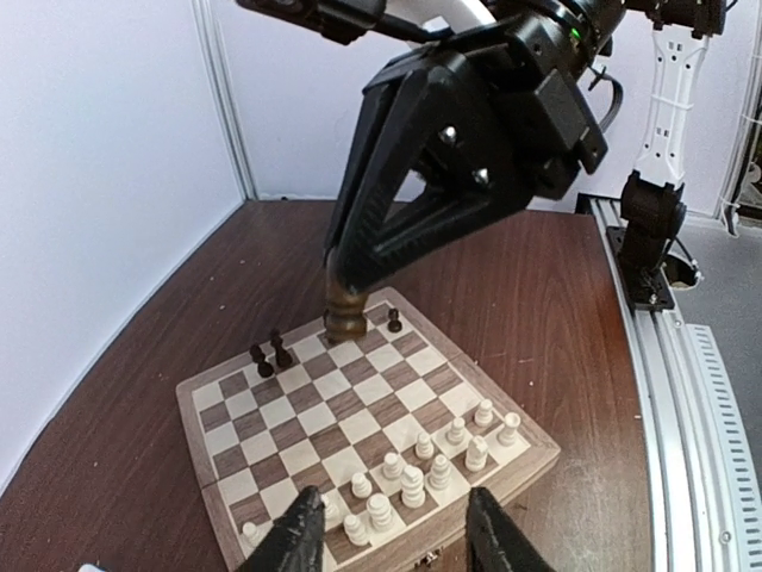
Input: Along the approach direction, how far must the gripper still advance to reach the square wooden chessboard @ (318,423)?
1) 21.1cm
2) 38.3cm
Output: 1
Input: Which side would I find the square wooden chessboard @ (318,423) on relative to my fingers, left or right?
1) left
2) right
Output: 1
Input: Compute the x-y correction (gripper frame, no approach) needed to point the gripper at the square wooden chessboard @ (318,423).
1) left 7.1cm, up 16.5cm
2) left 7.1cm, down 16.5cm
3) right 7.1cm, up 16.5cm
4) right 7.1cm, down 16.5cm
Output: 2
